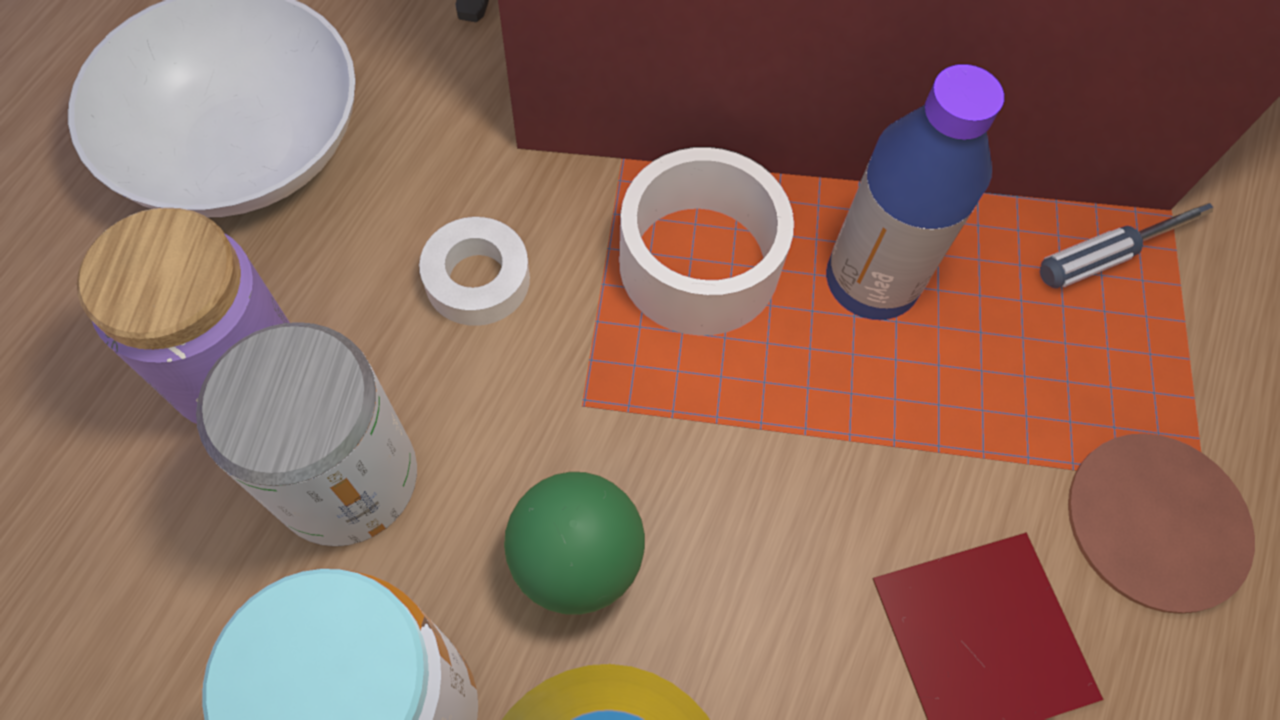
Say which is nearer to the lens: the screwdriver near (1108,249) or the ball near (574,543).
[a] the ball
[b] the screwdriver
[a]
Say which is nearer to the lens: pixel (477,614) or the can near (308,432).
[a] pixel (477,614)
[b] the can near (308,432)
[b]
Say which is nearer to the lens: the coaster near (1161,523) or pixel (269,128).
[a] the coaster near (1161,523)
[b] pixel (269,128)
[a]
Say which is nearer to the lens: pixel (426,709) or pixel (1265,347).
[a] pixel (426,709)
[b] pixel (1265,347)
[a]
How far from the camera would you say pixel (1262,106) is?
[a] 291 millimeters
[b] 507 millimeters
[b]
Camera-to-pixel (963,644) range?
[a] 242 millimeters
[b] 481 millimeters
[b]
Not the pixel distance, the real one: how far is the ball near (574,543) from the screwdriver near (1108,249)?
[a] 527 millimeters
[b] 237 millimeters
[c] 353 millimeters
[c]
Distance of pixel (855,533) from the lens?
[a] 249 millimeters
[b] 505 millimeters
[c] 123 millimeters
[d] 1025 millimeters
[b]
